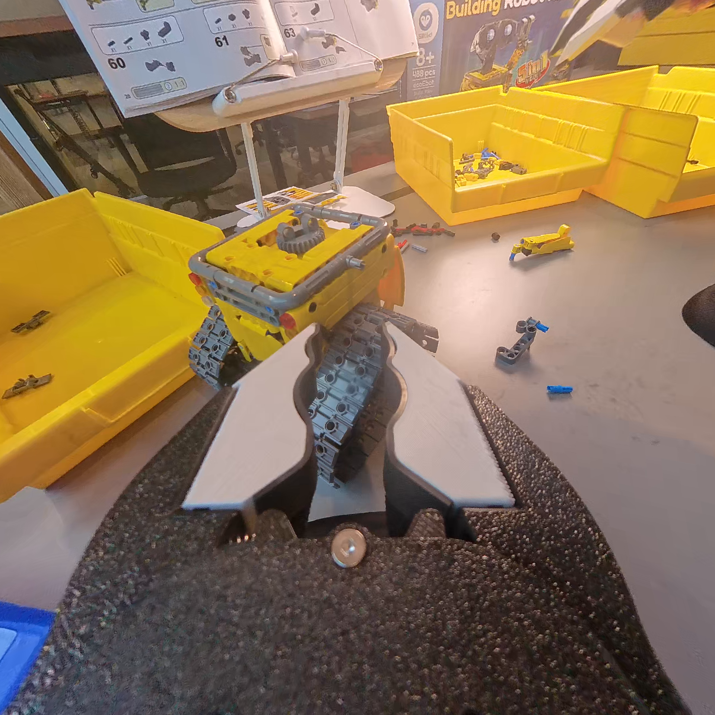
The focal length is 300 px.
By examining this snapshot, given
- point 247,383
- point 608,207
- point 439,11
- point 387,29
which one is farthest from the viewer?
point 439,11

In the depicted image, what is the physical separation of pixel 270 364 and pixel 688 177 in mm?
474

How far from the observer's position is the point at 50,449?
0.187 metres

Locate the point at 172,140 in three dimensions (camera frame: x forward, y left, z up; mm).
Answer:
(1809, 1117, 1306)

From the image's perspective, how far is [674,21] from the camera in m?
0.649

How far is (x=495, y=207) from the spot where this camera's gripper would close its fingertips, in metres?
0.359

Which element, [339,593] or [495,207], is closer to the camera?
[339,593]

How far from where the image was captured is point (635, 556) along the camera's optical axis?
150 millimetres

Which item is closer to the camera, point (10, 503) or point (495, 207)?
point (10, 503)

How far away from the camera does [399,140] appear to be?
512 mm

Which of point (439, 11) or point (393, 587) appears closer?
point (393, 587)

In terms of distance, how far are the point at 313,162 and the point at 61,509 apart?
1472 mm

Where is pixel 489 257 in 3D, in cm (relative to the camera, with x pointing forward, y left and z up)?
(35.0, -15.3, 11.7)

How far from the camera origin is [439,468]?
7.0 centimetres

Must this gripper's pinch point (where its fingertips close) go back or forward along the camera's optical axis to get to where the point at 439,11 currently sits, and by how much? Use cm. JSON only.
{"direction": "forward", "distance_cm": 32.9}

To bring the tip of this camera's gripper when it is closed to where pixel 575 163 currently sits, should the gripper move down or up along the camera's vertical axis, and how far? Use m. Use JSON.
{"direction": "up", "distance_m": 0.252}

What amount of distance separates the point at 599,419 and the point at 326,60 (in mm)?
453

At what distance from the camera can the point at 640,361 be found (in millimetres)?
229

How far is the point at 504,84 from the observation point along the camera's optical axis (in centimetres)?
56.0

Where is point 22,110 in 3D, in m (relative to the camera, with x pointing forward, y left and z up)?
(1.248, 1.392, 1.029)

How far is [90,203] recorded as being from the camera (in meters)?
0.363

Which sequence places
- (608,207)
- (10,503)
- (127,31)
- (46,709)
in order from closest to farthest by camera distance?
(46,709) → (10,503) → (127,31) → (608,207)

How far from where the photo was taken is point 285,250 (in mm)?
172

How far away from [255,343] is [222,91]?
11.03 inches

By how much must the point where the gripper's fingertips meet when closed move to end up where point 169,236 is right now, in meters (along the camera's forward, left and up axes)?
(0.136, 0.181, 0.102)

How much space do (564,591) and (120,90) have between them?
437 mm

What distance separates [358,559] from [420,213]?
480 millimetres
